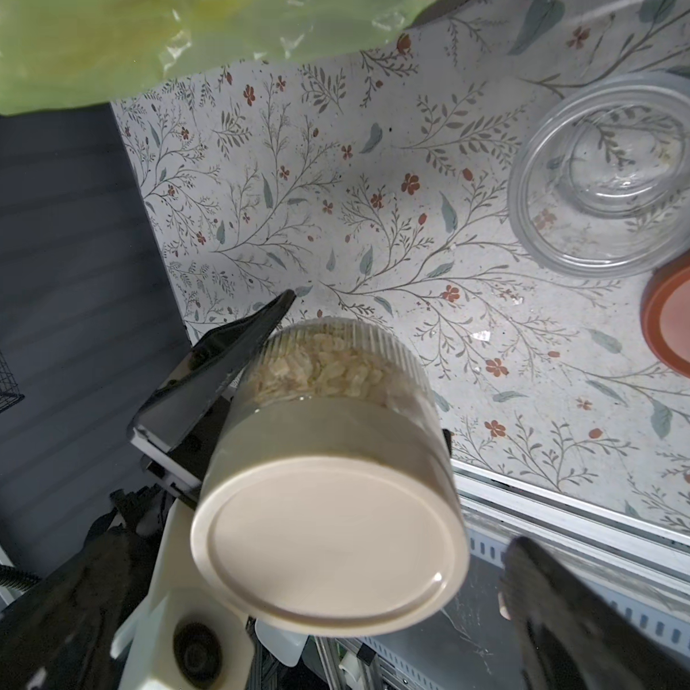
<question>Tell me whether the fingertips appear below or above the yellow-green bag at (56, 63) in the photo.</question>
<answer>below</answer>
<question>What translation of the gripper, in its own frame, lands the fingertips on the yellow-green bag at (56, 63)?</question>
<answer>left by 66 mm, up by 102 mm, forward by 51 mm</answer>
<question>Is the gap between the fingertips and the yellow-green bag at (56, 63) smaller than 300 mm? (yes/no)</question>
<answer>yes</answer>
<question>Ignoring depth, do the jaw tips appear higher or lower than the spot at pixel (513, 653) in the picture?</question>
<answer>higher</answer>
